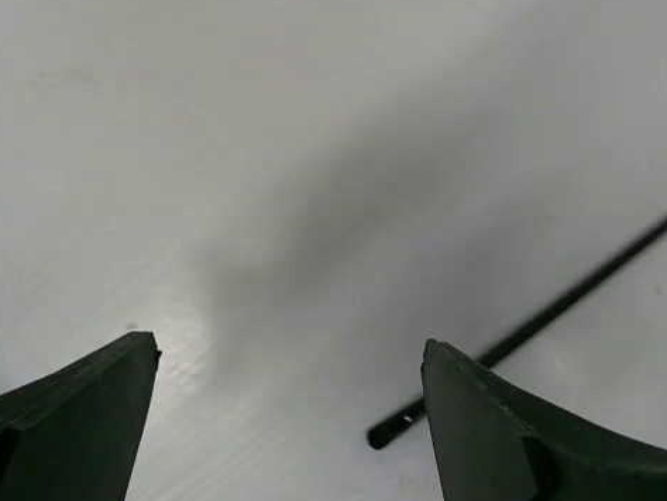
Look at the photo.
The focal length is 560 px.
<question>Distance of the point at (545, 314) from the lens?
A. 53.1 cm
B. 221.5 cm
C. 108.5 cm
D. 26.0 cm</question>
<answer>D.</answer>
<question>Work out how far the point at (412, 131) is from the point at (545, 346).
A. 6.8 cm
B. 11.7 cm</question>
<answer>B.</answer>
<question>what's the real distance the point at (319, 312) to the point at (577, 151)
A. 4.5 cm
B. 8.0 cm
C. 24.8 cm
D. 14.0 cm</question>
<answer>D.</answer>
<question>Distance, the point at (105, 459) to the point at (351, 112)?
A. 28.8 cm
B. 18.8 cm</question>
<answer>B.</answer>
